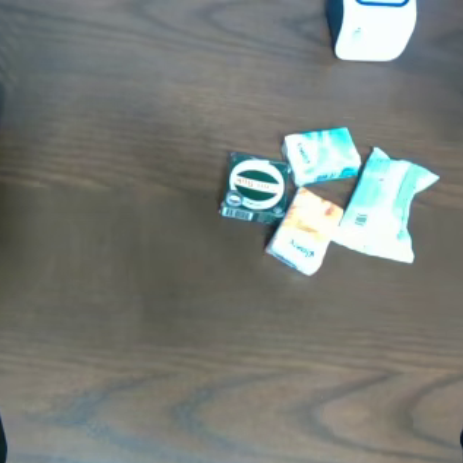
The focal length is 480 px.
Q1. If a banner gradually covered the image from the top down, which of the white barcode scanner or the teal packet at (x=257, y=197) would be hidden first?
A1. the white barcode scanner

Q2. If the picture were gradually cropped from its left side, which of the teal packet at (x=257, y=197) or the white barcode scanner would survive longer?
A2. the white barcode scanner

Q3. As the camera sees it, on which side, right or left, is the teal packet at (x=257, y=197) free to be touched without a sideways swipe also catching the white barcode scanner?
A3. left

